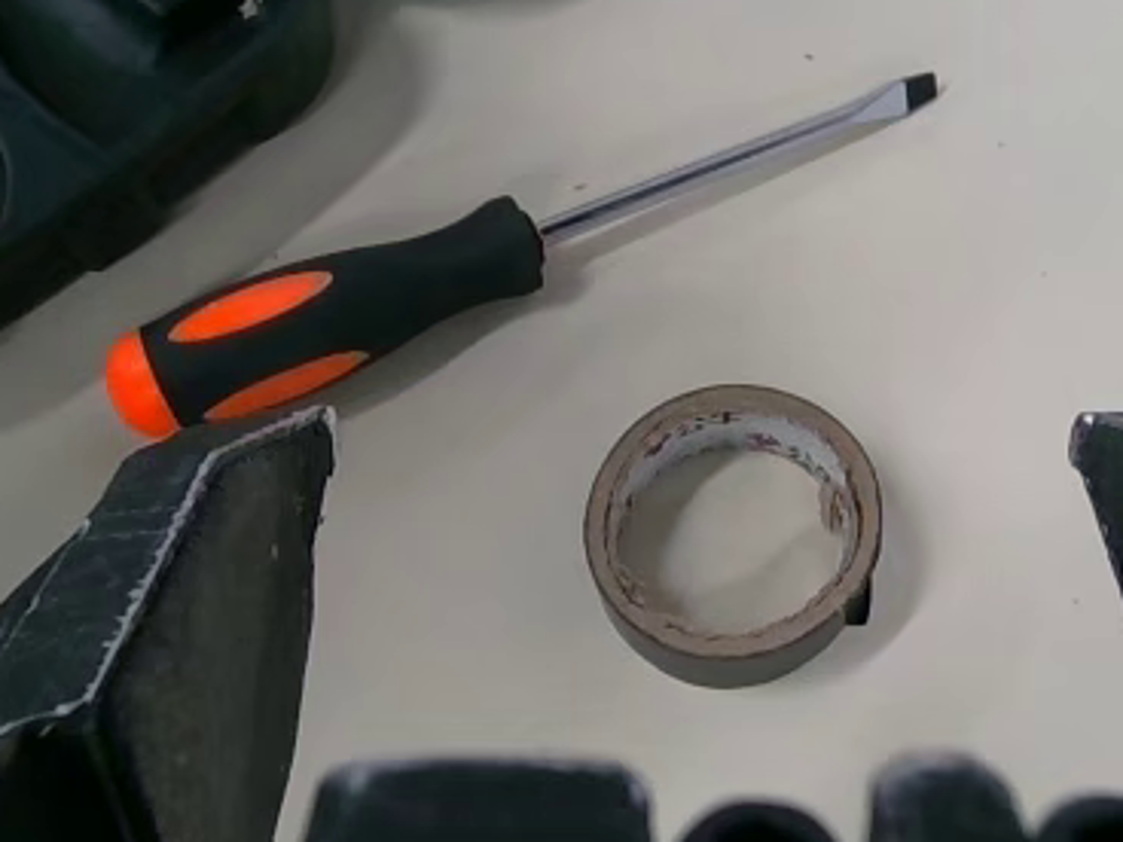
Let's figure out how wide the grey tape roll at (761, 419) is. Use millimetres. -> Just about 47 millimetres.
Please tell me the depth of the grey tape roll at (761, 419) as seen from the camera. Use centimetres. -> I'd say 21.0 centimetres.
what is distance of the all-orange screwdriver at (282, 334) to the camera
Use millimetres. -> Maybe 220 millimetres.
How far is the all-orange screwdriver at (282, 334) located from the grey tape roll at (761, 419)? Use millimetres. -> The distance is about 87 millimetres.
